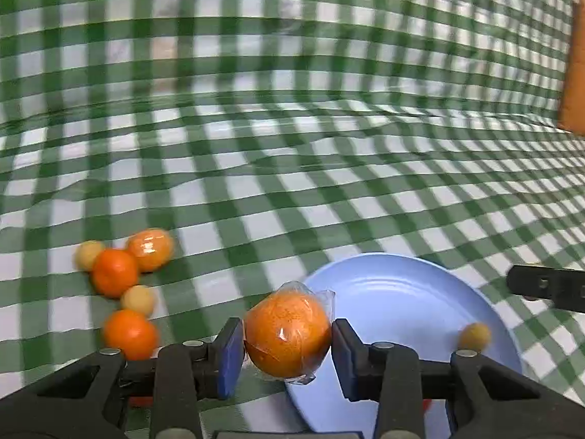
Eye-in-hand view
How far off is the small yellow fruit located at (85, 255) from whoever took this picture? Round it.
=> The depth at the small yellow fruit located at (85, 255) is 11 inches.
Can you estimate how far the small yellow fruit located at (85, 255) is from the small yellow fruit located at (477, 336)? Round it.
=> The distance from the small yellow fruit located at (477, 336) to the small yellow fruit located at (85, 255) is 13 inches.
